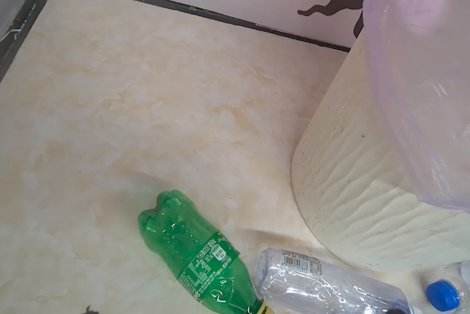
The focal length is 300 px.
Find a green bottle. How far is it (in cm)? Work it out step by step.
Pixel: (200, 257)
Endpoints: (187, 289), (232, 246)
Apparent span = √((232 - 187)² + (289 - 246)²) = 62 px
Real span ≈ 5.7 cm
Distance = focal length · real span / apparent span = 300 · 5.7 / 62 = 27.6 cm
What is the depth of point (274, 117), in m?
0.453
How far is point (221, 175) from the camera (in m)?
0.388
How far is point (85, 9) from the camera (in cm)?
46.6
